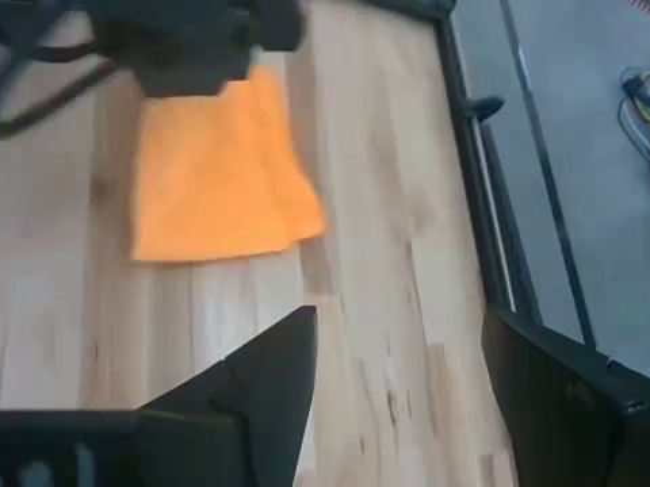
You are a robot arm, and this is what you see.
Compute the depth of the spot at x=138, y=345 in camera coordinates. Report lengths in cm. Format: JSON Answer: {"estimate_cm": 34.3}
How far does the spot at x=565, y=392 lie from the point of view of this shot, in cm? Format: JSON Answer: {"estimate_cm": 6.8}
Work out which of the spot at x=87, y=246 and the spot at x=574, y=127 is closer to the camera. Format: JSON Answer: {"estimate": "spot at x=87, y=246"}
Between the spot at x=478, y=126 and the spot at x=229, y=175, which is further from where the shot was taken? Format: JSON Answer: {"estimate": "spot at x=478, y=126"}
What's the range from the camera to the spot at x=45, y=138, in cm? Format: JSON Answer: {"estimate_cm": 36.1}
